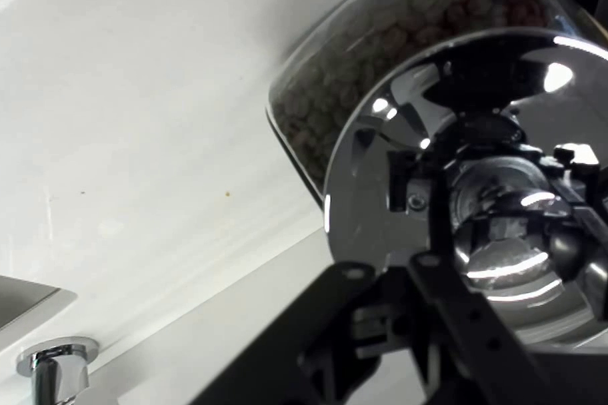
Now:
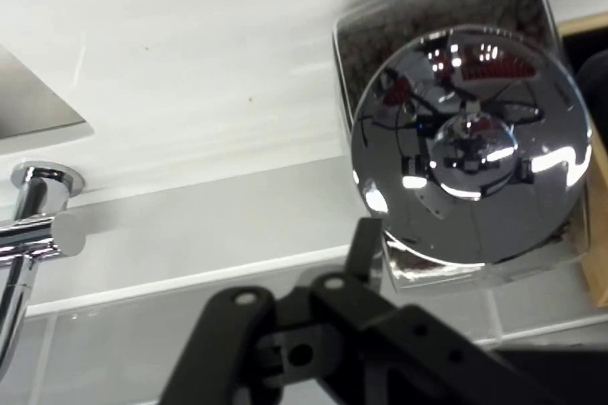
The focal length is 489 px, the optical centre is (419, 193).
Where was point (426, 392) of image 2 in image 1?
on the gripper
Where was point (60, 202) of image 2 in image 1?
[77, 375]
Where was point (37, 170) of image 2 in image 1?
[40, 354]
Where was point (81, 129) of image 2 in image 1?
[62, 297]
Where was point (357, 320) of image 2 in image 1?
on the gripper
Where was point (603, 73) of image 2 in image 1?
out of view
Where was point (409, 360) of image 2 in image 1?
on the gripper
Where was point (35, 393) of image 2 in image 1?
out of view
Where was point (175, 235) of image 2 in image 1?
[213, 362]
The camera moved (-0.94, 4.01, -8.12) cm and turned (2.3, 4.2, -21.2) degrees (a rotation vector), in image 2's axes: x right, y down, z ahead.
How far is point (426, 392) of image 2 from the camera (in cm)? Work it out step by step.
Match in image 1: it moves with the camera, so can't triangulate
Estimated depth ≈ 8.2 cm
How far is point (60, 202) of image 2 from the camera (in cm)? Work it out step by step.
Match in image 1: (77, 375)
Lens distortion: small
Corrected for the turn = (77, 375) rotated by (-2.3, -4.2, 21.2) degrees = (-34, 255)
Parallax in x = -34 - 60 = -94 px
Pixels from centre = -34 - 419 = -453 px
Depth = (focal length * move right - pixels from centre * move ahead) / parallax = (489 * (-0.94) - (-453) * (-8.12)) / (-94) = (-459.66 - 3678.36) / (-94) = -4138.02 / (-94) = 44.0 cm
